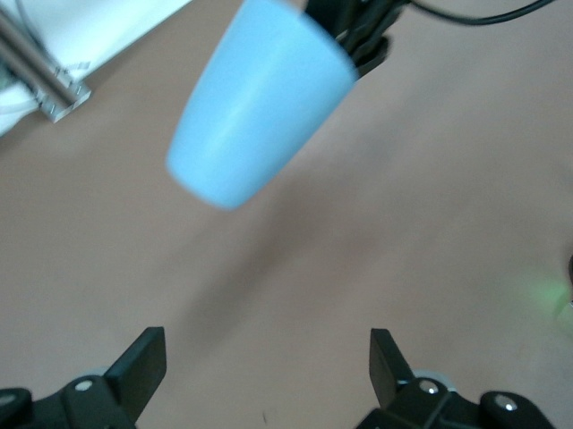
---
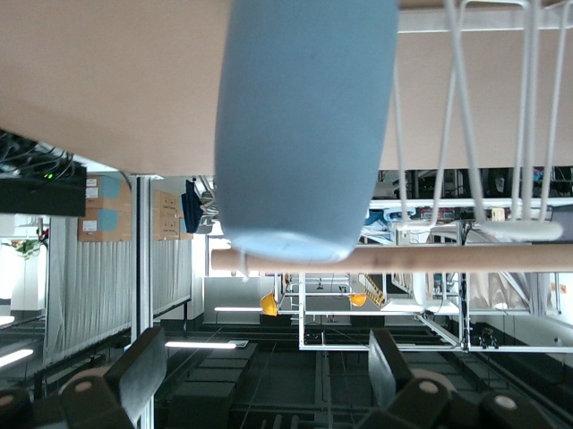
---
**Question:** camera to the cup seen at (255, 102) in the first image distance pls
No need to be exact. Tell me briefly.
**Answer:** About 12 inches.

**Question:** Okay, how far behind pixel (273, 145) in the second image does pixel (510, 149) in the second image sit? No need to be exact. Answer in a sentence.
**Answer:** My estimate is 20 inches.

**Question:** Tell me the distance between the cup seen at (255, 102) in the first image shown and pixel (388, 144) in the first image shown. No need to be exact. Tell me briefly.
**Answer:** Straight line: 18 inches.

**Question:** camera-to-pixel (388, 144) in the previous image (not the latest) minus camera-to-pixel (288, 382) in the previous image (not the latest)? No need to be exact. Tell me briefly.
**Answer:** Roughly 4 inches.

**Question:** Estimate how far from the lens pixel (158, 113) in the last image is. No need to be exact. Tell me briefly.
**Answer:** Looks like 18 inches.

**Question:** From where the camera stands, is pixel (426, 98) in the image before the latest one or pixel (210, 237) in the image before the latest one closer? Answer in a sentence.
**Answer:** Pixel (210, 237) in the image before the latest one is closer.

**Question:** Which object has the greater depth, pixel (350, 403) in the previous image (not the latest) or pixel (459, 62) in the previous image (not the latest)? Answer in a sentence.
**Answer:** That's pixel (459, 62) in the previous image (not the latest).

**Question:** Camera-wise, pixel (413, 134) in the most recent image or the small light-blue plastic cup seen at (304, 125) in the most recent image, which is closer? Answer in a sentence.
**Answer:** The small light-blue plastic cup seen at (304, 125) in the most recent image sits closer.

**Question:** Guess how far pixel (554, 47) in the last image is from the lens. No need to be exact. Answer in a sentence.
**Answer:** That's 12 inches.

